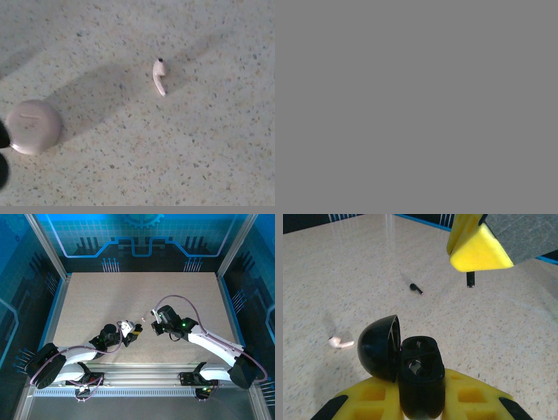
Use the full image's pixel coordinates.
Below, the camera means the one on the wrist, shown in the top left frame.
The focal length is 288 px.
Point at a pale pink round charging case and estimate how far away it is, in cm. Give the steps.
Pixel: (32, 126)
Opposite edges: (28, 100), (40, 152)
Size in pixels = √((40 - 28)² + (152 - 100)²) = 53 px
Real size ≈ 4.8 cm
Depth = focal length × real size / size in pixels = 288 × 4.8 / 53 = 26.1 cm
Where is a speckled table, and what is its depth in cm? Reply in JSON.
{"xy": [215, 141], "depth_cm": 24.4}
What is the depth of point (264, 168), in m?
0.234
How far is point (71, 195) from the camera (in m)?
0.247
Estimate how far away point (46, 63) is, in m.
0.281
